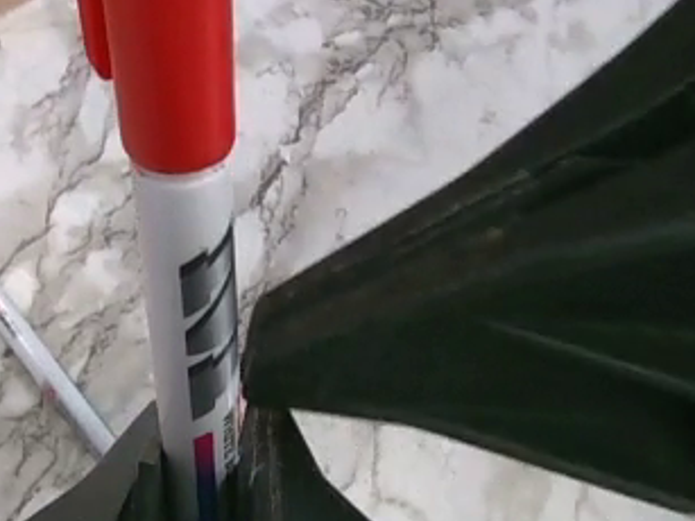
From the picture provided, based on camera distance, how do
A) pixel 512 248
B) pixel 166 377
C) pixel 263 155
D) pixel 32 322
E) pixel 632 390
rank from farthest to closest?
pixel 263 155 → pixel 32 322 → pixel 632 390 → pixel 512 248 → pixel 166 377

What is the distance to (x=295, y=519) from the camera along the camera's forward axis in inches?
3.59

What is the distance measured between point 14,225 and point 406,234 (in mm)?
227

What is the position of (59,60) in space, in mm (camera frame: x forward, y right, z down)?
(346, -114, -79)

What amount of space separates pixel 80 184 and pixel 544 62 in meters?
0.302

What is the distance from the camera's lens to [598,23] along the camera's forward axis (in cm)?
57.5

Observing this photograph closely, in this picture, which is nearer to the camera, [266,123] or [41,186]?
[41,186]

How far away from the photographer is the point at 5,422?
11.50 inches

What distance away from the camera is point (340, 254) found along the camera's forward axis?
0.135 m

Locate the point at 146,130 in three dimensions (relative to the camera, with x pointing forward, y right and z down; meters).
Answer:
(0.079, -0.018, -0.012)

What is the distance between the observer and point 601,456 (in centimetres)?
14.2

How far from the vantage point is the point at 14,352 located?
0.296 meters

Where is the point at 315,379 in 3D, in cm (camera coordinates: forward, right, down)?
(13.1, -0.5, 1.8)

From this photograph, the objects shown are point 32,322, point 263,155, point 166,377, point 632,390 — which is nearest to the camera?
point 166,377

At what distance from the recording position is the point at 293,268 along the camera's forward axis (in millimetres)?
383

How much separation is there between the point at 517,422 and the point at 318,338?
0.037 meters

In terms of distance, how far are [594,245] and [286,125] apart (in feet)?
0.987

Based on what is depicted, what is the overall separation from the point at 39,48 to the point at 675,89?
284 millimetres

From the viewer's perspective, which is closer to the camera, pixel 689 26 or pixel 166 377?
pixel 166 377

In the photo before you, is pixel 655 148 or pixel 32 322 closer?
pixel 655 148

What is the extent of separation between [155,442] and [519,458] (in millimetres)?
59

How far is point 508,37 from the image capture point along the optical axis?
518mm

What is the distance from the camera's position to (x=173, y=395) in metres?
0.101
